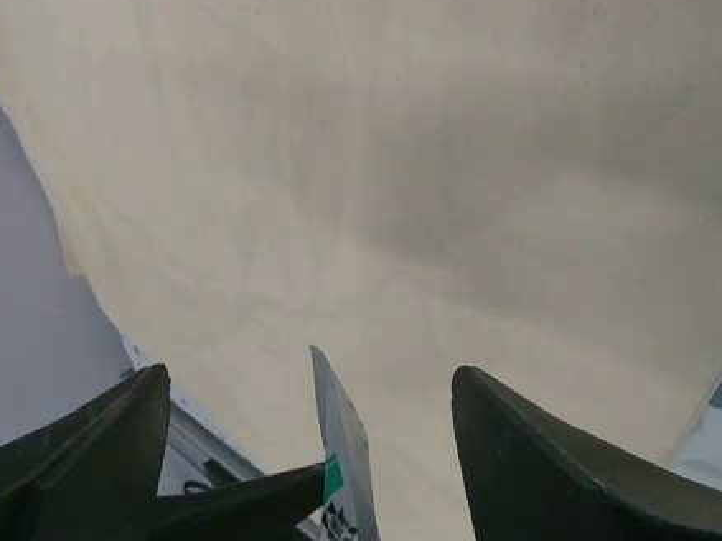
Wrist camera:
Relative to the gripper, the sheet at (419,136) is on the right.
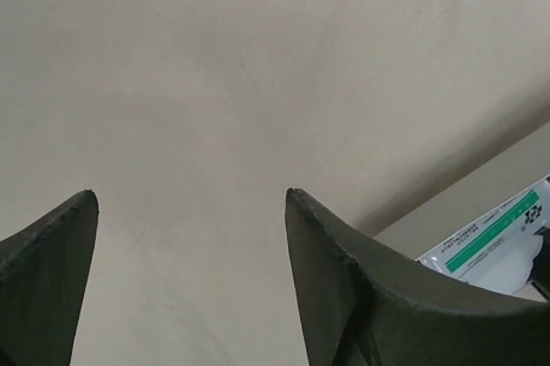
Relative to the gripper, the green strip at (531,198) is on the right.
